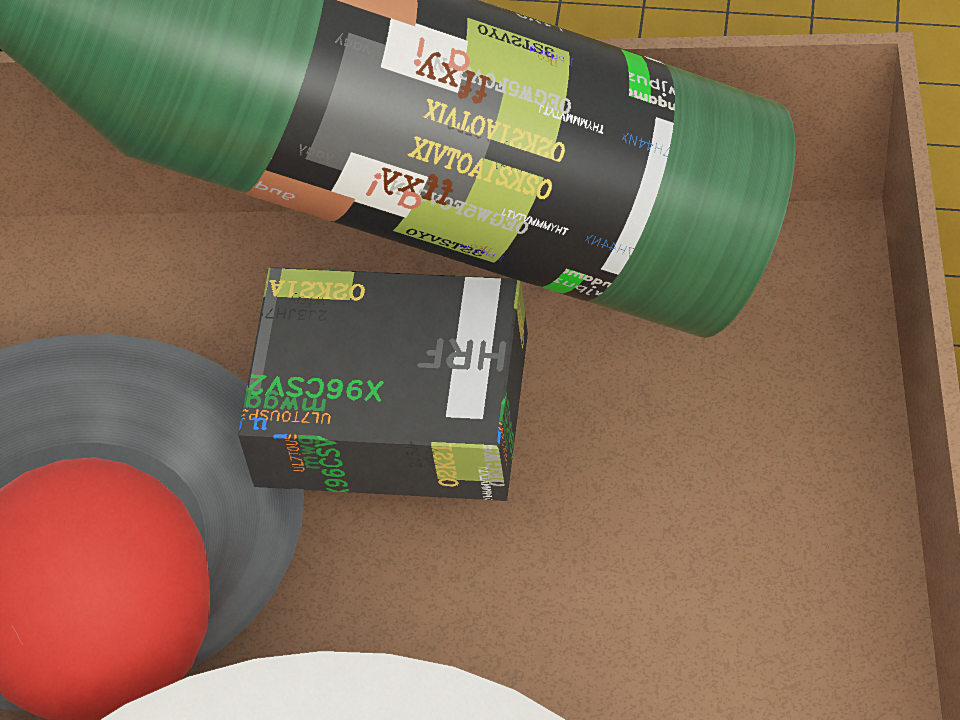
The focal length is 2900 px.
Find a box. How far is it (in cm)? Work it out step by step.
Pixel: (385, 383)
Edge pixels: (249, 375), (520, 390)
Size in pixels = sqrt((520 - 249)^2 + (390 - 375)^2) = 271 px
Physical size ≈ 8.2 cm
Depth = focal length * physical size / size in pixels = 2900 * 8.2 / 271 = 87.7 cm
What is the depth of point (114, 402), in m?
0.923
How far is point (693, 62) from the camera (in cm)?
93.7
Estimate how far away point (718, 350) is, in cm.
94.2
